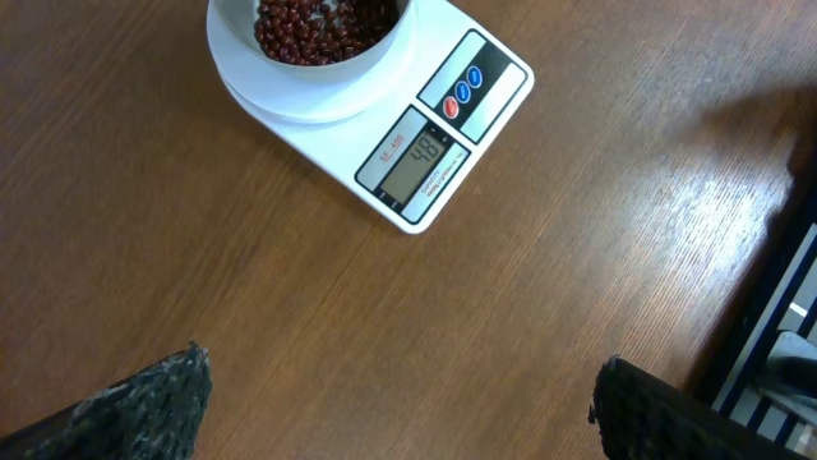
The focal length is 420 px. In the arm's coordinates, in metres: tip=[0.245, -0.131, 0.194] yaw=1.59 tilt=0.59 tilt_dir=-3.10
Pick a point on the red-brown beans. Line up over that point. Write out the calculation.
Red-brown beans: pixel (319, 26)
Going straight down, the gripper lands at: (412, 315)
Offset right in the picture ≈ -0.061 m
Offset up in the picture ≈ 0.188 m
Picture right, in the arm's axes = (cos(yaw), sin(yaw)) = (cos(1.59), sin(1.59)) = (-0.019, 1.000)
Picture up, in the arm's axes = (-sin(yaw), cos(yaw)) = (-1.000, -0.019)
Move = offset right × picture right + offset up × picture up = -0.061 × (-0.019, 1.000) + 0.188 × (-1.000, -0.019) = (-0.187, -0.065) m
Goal = tip + move = (0.245, -0.131) + (-0.187, -0.065) = (0.058, -0.196) m
Distance to move = √((-0.187)² + (-0.065)²) = 0.198 m
Already lined up (within 0.02 m)? 0.198 ≥ 0.02, so no
